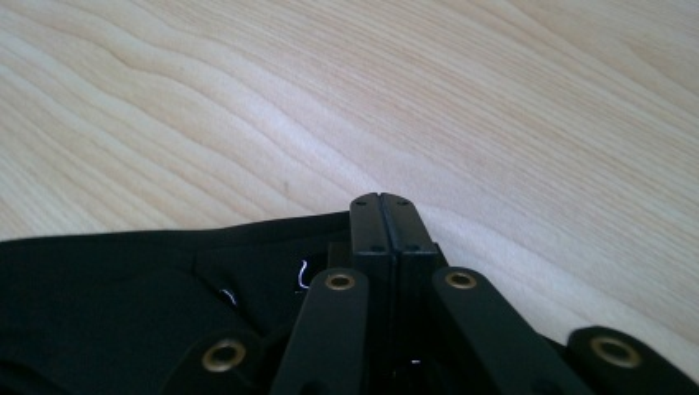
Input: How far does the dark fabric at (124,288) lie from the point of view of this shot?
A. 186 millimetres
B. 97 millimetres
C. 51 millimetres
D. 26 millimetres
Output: B. 97 millimetres
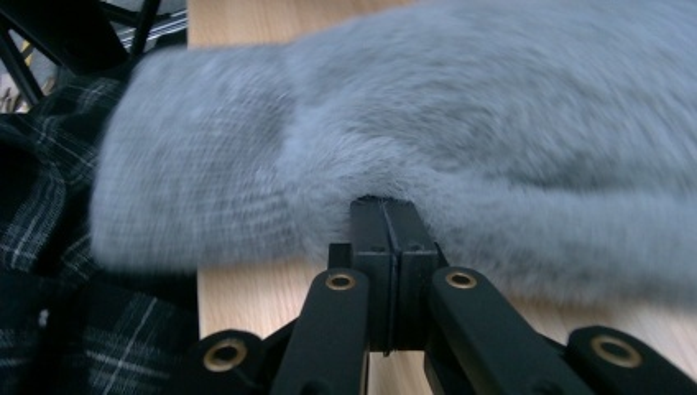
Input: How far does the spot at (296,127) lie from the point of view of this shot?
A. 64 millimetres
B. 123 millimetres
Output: B. 123 millimetres
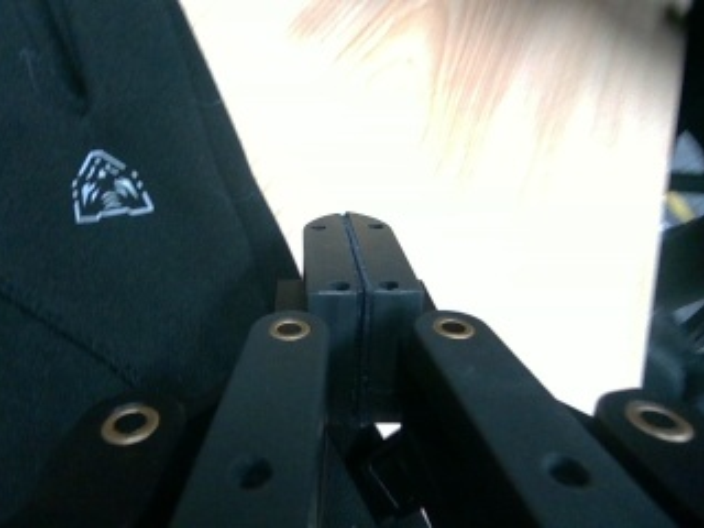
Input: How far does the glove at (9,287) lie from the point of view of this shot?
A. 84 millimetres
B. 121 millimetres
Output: A. 84 millimetres
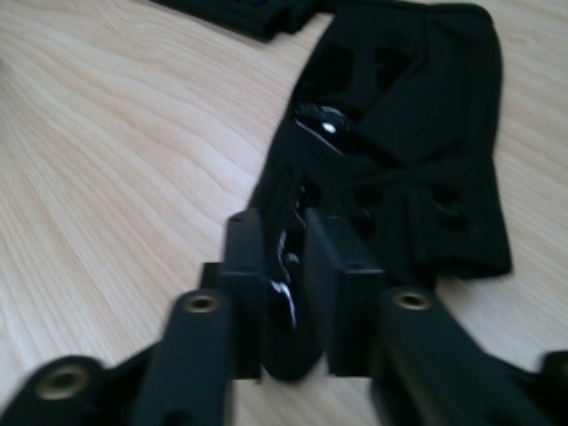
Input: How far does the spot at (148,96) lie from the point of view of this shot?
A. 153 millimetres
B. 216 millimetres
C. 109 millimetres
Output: B. 216 millimetres
